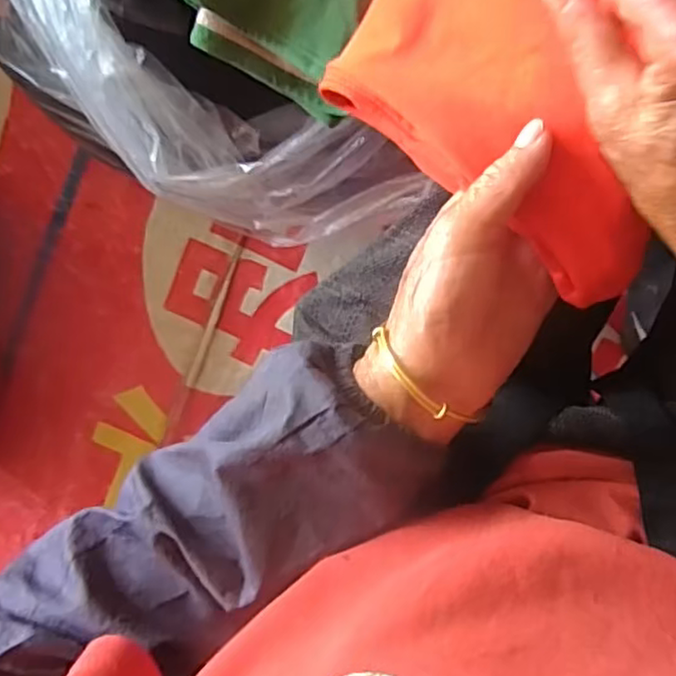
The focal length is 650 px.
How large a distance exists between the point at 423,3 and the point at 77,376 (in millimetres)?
771

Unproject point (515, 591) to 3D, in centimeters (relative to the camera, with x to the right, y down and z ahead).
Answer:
(6.8, 9.3, 23.7)

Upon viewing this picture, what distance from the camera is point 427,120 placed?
280mm

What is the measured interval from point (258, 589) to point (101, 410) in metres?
0.731

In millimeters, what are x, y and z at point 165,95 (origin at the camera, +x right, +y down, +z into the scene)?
(-138, -207, 574)

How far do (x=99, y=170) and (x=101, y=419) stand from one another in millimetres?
332

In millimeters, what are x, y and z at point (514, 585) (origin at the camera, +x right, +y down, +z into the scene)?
(68, 91, 239)

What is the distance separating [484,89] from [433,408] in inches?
5.45

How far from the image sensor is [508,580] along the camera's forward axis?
23.9cm

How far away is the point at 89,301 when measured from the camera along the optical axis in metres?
0.912

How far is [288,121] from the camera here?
613 mm

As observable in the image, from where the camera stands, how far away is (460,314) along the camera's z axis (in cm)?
25.8

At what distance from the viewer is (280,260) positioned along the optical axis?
0.836 m

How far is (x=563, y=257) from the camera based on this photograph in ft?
0.893

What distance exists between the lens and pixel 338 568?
266 millimetres

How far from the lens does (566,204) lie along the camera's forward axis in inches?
10.40

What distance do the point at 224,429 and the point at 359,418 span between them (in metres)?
0.077

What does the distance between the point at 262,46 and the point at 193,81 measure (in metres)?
0.126
